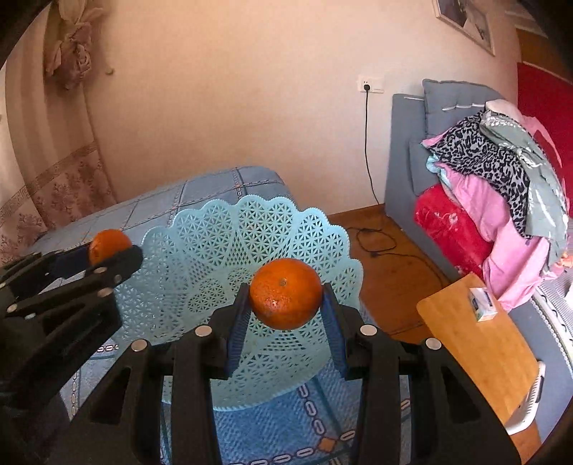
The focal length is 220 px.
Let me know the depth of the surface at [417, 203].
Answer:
About 111.0 cm.
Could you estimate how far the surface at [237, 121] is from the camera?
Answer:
Somewhere near 96.8 cm.
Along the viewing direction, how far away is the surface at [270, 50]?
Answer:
Maybe 78.2 cm.
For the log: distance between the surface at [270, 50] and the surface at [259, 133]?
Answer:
Estimated: 45.2 cm.
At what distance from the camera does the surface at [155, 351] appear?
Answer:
Its depth is about 6.5 cm.
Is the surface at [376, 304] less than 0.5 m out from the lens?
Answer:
no
